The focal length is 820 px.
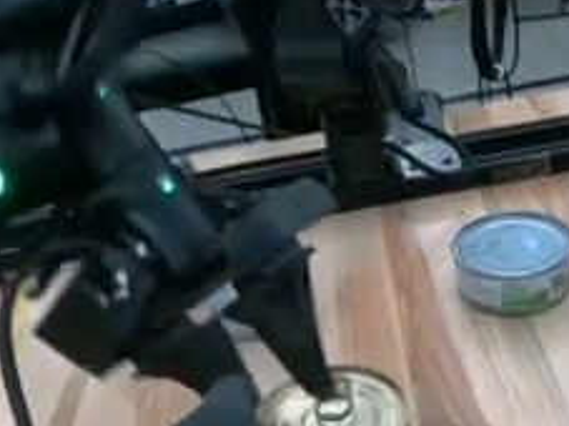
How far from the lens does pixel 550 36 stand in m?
3.45

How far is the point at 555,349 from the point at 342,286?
0.580ft

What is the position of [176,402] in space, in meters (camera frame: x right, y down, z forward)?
(-0.070, 0.126, 0.540)

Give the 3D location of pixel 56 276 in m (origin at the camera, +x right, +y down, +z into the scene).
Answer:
(-0.101, 0.030, 0.380)

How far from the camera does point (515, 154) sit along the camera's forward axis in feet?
2.35

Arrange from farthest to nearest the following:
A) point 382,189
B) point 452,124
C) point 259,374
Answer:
point 452,124, point 382,189, point 259,374

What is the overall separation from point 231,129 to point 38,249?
665 mm

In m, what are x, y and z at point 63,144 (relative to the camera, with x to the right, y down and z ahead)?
(-0.098, -0.030, 0.389)

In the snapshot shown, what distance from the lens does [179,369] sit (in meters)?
0.44

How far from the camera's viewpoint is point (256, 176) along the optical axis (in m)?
0.78

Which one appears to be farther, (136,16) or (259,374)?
(259,374)

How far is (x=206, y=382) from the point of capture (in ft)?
1.47

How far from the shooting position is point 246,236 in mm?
380

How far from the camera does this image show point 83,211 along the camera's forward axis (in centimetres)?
39.1

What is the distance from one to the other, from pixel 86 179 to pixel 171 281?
6.1 centimetres

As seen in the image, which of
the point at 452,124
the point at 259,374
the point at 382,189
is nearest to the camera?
the point at 259,374

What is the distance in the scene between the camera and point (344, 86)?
2.143ft

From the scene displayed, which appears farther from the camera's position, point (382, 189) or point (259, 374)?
point (382, 189)

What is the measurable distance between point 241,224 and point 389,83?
32.9cm

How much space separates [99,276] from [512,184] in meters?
0.44

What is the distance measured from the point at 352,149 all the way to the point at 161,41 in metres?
0.42

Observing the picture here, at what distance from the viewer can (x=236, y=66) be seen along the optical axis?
0.99 m
